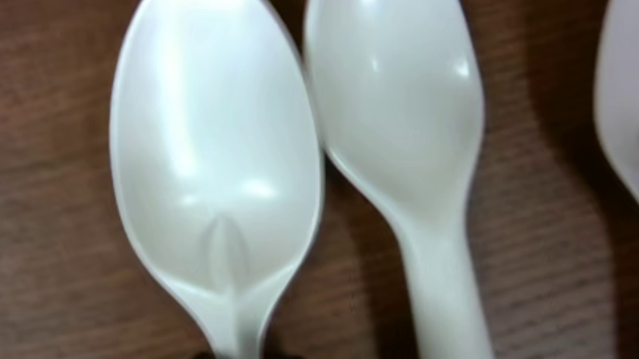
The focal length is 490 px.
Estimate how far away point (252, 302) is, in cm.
8.9
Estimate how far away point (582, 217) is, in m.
0.102
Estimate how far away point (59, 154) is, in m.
0.098
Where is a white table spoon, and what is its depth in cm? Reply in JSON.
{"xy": [214, 148], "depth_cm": 8.9}
